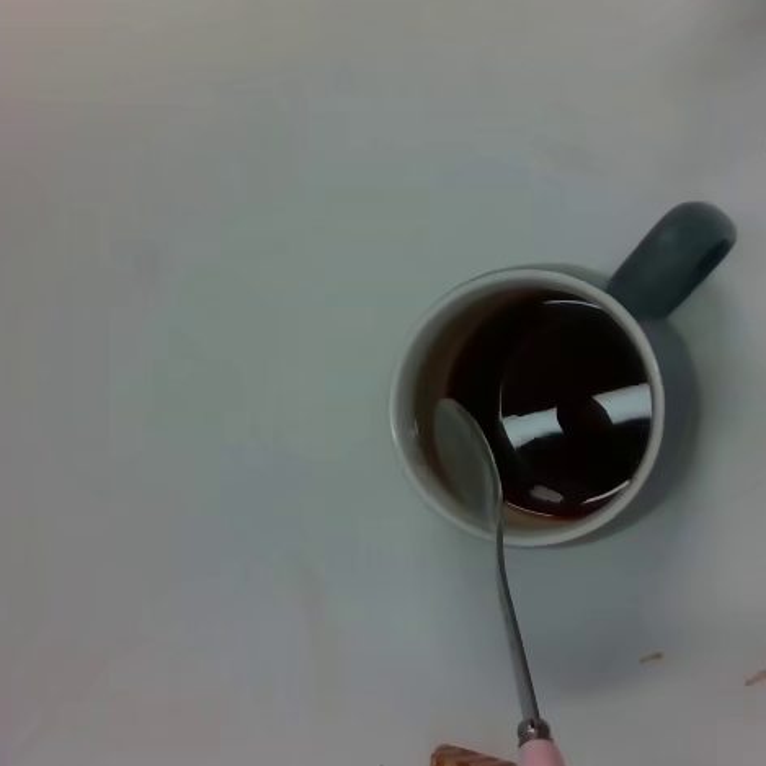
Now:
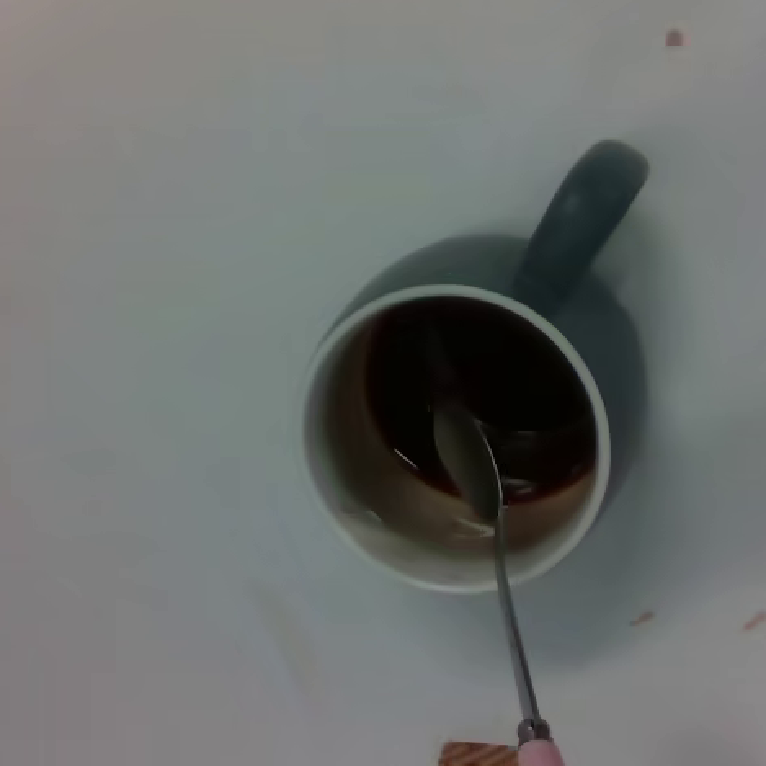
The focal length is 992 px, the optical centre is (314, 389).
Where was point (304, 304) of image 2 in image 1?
[407, 312]
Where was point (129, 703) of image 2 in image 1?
[155, 650]
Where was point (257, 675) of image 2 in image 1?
[280, 645]
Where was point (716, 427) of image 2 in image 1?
[753, 488]
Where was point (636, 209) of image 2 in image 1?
[717, 278]
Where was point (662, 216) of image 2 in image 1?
[739, 292]
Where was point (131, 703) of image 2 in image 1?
[157, 650]
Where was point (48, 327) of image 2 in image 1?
[177, 292]
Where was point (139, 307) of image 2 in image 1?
[262, 289]
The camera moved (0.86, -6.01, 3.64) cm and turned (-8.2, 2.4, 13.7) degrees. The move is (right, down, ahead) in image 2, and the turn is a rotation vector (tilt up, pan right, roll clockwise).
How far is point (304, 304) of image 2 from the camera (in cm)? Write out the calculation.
Same point in image 1: (407, 312)
Lens distortion: small
Corrected for the turn = (407, 312) rotated by (8.2, -2.4, -13.7) degrees = (329, 153)
Parallax in y = 153 - 304 = -151 px
Pixels from centre = 153 - 389 = -236 px
Depth = (focal length · move down - pixels from centre · move ahead) / parallax = (992 · (-6.01) - (-236) · 3.64) / (-151) = (-5961.92 - (-859.04)) / (-151) = -5102.88 / (-151) = 33.8 cm
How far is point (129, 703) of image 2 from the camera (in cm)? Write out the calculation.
Same point in image 1: (155, 650)
Lens distortion: small
Corrected for the turn = (155, 650) rotated by (8.2, -2.4, -13.7) degrees = (166, 539)
Parallax in y = 539 - 703 = -164 px
Pixels from centre = 539 - 389 = 150 px
Depth = (focal length · move down - pixels from centre · move ahead) / parallax = (992 · (-6.01) - 150 · 3.64) / (-164) = (-5961.92 - 546) / (-164) = -6507.92 / (-164) = 39.7 cm
